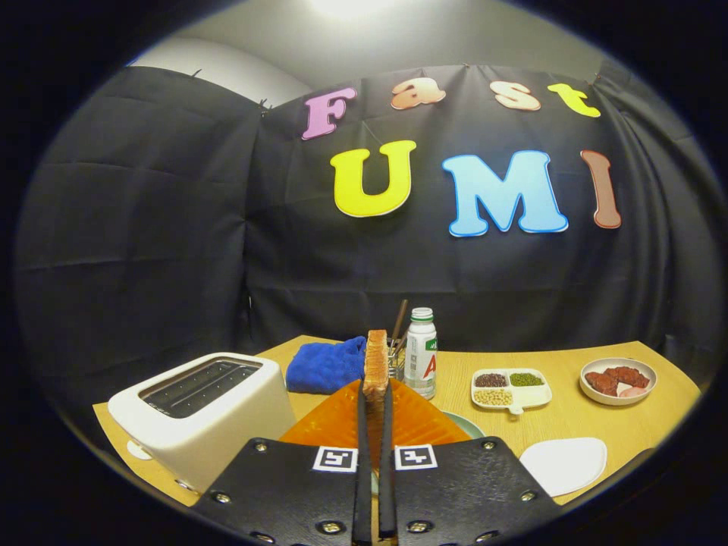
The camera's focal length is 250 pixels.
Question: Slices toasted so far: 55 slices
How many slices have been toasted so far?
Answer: So far, 55 slices have been toasted.

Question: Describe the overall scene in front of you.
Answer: A gripper is holding a slice of bread upright above a wooden table, with a white toaster on the left and a blue cloth and a bottle further back. On the right are a divided dish of small foods, a bowl of reddish food and a white plate-like item. Colourful letters hang on a black curtain behind the table.

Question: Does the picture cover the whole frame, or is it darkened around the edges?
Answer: Dark around the edges

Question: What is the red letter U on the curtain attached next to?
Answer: The U is yellow, beside the blue M.

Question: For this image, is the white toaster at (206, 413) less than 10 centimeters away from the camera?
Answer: No.

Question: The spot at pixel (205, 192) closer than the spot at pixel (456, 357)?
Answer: No.

